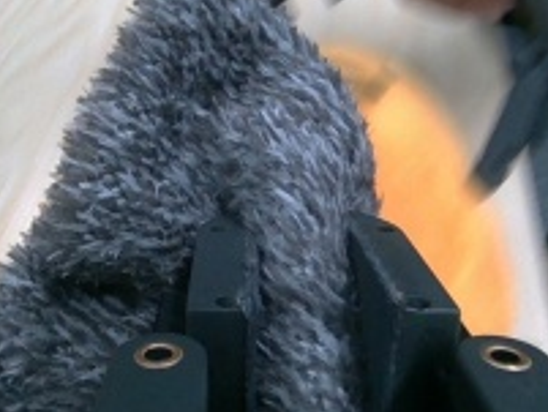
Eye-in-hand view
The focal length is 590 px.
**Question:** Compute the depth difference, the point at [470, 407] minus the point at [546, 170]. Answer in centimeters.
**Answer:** roughly -124.9 cm

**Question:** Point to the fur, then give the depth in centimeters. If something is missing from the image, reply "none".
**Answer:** [211, 151], 10.9 cm

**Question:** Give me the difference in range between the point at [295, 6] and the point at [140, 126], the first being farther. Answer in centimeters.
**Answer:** roughly 25.6 cm

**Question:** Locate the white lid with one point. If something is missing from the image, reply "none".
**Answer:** none

